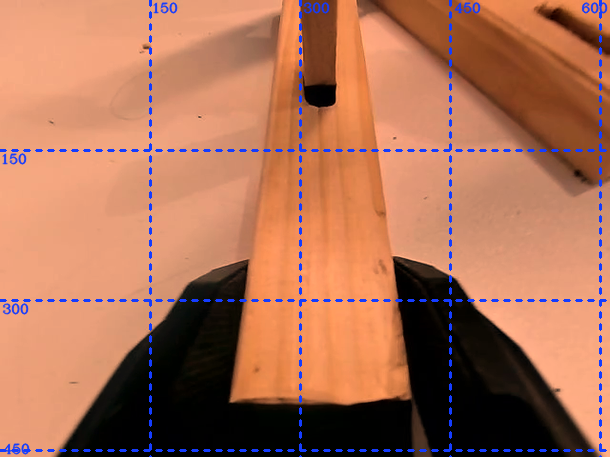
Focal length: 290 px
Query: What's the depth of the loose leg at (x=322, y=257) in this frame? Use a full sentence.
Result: The z-distance from the camera to the loose leg at (x=322, y=257) is 7.7 cm.
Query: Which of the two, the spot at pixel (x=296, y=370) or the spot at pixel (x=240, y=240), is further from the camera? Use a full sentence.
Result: Depth comparison of the spot at pixel (x=296, y=370) and the spot at pixel (x=240, y=240): the farther is the spot at pixel (x=240, y=240).
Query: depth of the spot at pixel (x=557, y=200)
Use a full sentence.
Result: In camera coordinates, the spot at pixel (x=557, y=200) has a depth of 10.8 cm.
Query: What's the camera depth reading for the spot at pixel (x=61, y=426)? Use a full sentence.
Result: From the viewpoint of this photo, the spot at pixel (x=61, y=426) is 7.6 cm away.
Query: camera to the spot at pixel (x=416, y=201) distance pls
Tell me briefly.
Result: The spot at pixel (x=416, y=201) sits 10.7 cm from the camera.
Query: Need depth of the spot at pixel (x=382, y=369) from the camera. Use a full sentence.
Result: Relative to the camera, the spot at pixel (x=382, y=369) sits at a depth of 6.4 cm.
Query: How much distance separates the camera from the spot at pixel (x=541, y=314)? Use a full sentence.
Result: Relative to the camera, the spot at pixel (x=541, y=314) sits at a depth of 8.7 cm.
